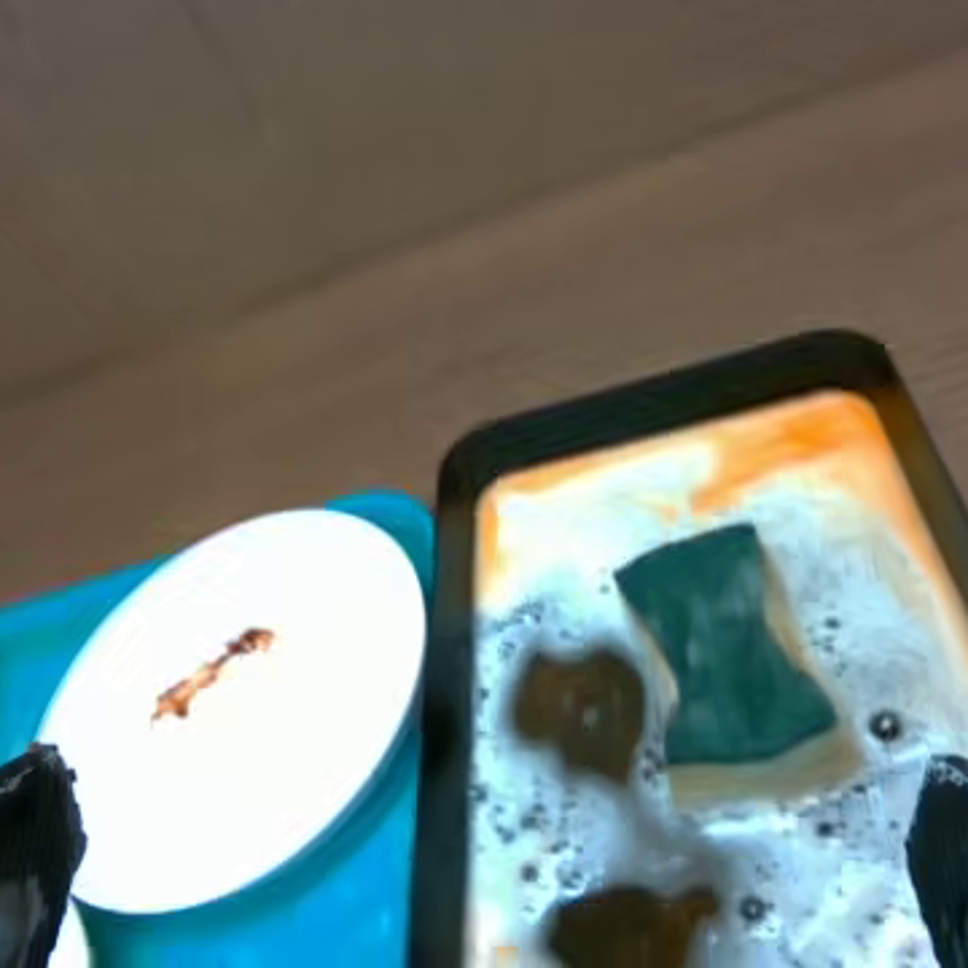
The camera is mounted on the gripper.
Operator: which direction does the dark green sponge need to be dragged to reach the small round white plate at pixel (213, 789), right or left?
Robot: left
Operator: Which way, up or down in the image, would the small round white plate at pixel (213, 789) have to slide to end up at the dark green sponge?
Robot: up
